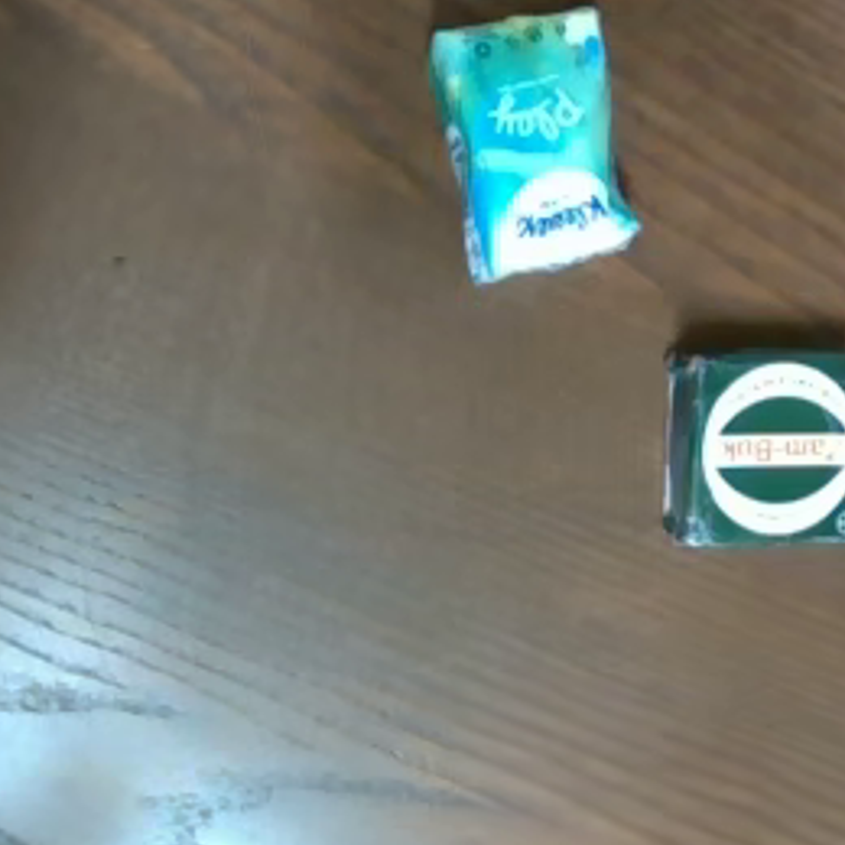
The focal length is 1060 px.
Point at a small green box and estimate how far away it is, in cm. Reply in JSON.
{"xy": [768, 407], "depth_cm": 34.2}
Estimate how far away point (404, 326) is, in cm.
34.6
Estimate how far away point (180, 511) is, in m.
0.34
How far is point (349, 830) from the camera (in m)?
0.35
